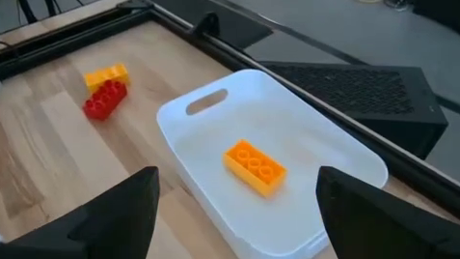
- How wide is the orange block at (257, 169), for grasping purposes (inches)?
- The physical width of the orange block at (257, 169) comes out to 1.4 in.
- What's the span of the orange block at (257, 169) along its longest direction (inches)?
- The maximum extent of the orange block at (257, 169) is roughly 2.7 in.
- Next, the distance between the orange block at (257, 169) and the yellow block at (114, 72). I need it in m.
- The distance separating the orange block at (257, 169) and the yellow block at (114, 72) is roughly 0.281 m.
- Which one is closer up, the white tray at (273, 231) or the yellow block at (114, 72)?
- Between the white tray at (273, 231) and the yellow block at (114, 72), the lens is nearest to the white tray.
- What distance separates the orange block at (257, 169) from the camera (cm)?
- From where the picture was taken, the orange block at (257, 169) is about 33.6 cm away.
